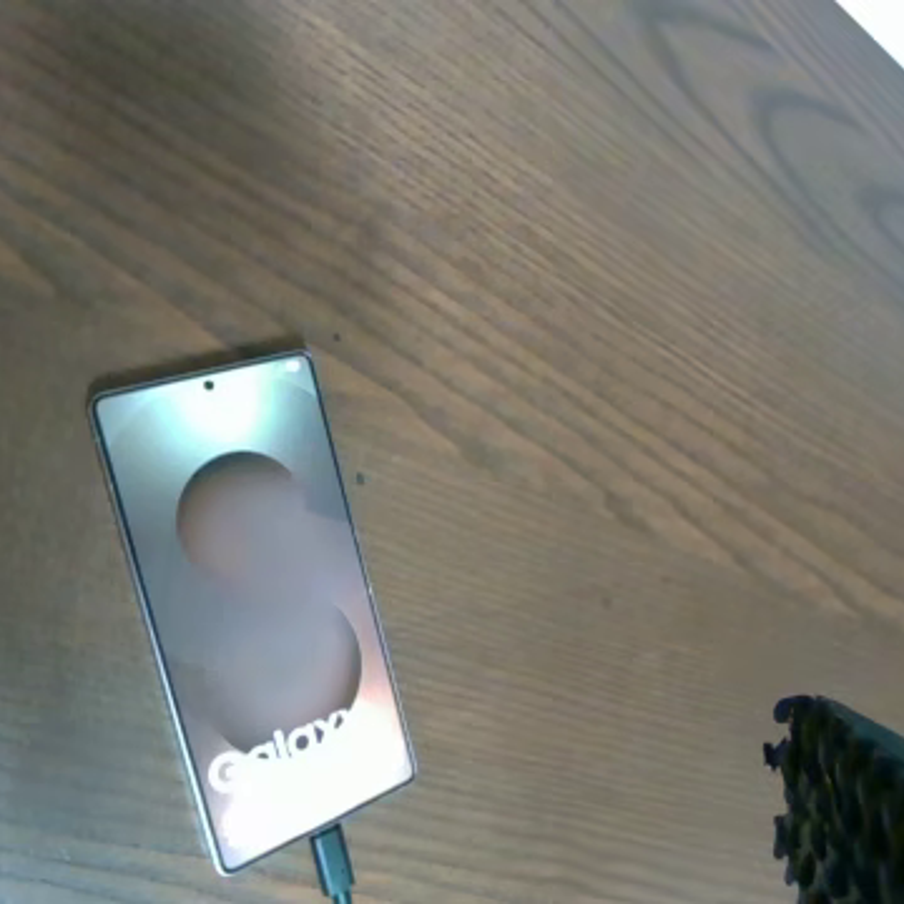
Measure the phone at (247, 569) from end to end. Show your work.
Real size: about 15.9 cm
Edges: (197, 373), (315, 828)
Apparent size = sqrt((315 - 197)^2 + (828 - 373)^2) = 470 px
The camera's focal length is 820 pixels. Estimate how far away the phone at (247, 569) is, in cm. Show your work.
Distance from the camera = focal length * real size / apparent size = 820 * 15.9 / 470 = 27.7 cm
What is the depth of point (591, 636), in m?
0.36
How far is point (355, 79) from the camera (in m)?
0.32
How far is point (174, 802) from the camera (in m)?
0.27
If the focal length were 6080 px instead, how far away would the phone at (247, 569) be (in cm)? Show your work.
Distance from the camera = focal length * real size / apparent size = 6080 * 15.9 / 470 = 205.7 cm
